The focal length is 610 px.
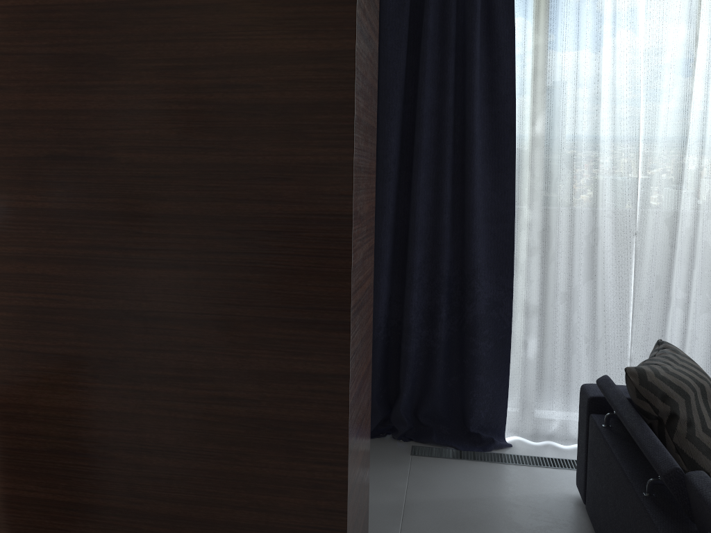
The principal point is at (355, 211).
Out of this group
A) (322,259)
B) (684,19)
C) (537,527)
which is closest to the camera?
(322,259)

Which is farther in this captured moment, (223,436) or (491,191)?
(491,191)

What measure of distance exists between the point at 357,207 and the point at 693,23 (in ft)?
7.39

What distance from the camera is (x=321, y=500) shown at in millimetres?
1631

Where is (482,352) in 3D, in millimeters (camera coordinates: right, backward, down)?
(656, -3159, 727)

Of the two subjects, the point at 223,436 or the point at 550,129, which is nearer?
the point at 223,436

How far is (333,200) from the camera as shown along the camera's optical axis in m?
1.58

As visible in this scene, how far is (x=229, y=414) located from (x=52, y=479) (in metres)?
0.58

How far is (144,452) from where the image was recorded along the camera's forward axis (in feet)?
5.59

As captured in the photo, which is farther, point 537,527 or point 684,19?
point 684,19

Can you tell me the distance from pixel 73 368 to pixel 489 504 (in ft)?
5.95

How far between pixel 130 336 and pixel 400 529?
1411mm

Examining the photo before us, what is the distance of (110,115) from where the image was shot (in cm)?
166

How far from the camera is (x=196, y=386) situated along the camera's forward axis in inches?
65.7

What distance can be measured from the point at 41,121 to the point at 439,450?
2437 mm

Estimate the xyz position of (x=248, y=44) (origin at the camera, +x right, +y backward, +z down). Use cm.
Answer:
(-28, -159, -44)

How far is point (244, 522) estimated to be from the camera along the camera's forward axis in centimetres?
167

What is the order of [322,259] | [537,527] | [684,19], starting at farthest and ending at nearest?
[684,19]
[537,527]
[322,259]

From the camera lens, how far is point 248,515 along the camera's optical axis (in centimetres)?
167

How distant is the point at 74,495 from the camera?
1.75m

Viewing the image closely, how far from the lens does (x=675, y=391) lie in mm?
2094

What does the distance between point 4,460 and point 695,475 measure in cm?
193

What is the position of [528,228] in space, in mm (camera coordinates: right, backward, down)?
(902, -3204, 88)
